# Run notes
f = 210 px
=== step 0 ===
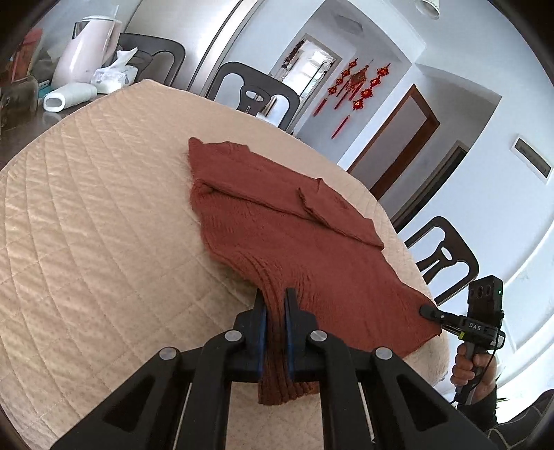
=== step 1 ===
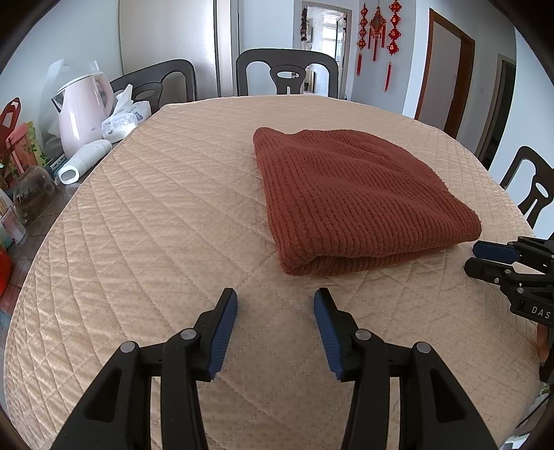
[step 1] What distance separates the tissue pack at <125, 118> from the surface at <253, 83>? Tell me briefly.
approx 62.2 cm
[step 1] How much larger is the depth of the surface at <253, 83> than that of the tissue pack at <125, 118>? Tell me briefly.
By about 40.2 cm.
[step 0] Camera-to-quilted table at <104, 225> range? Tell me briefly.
Maybe 14.4 cm.
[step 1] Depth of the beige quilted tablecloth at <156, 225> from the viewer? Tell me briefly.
Roughly 18.0 cm from the viewpoint.
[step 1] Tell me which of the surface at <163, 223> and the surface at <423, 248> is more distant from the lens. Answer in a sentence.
The surface at <163, 223> is more distant.
